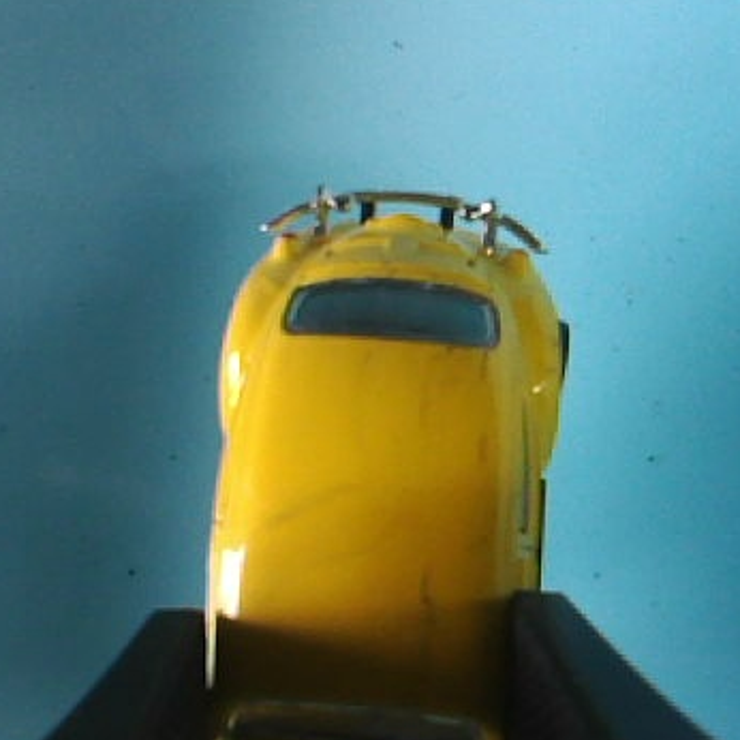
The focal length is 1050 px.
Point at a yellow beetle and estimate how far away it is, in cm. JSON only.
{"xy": [392, 368], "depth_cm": 10.8}
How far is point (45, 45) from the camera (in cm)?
23.4
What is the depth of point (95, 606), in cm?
20.7
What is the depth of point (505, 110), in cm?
21.3
